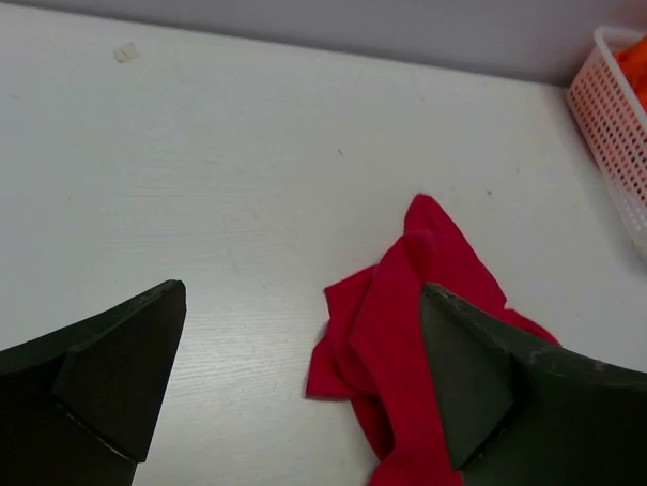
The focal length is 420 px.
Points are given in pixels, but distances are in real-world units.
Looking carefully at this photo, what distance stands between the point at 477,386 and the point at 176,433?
296 millimetres

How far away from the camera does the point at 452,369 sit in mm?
113

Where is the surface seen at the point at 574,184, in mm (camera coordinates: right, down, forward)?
(365, -85, 612)

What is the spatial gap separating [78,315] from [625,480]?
1.216 feet

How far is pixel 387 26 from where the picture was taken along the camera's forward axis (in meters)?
0.567

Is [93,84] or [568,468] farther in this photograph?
[93,84]

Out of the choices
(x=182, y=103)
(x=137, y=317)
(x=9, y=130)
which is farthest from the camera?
(x=182, y=103)

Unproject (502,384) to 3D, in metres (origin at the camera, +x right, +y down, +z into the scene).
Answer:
(0.035, 0.028, 0.083)

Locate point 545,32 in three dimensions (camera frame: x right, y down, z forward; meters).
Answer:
(0.332, -0.314, 0.628)

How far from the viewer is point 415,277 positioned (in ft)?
1.289

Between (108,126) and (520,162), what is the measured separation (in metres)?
0.526

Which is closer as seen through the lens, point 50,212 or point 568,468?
point 568,468

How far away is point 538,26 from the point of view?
612 millimetres

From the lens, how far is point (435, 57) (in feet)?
2.072

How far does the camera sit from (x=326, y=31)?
55.9cm

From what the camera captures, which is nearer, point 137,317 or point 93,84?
point 137,317

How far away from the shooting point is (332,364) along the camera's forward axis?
14.78 inches

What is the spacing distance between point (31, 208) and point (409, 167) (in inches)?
15.84

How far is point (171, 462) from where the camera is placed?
12.35 inches

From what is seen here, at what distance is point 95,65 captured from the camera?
1.455ft

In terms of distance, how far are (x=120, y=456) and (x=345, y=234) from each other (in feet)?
1.191

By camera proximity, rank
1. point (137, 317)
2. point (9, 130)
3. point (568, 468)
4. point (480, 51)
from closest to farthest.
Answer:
point (568, 468) < point (137, 317) < point (9, 130) < point (480, 51)

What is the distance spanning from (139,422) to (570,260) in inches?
22.30
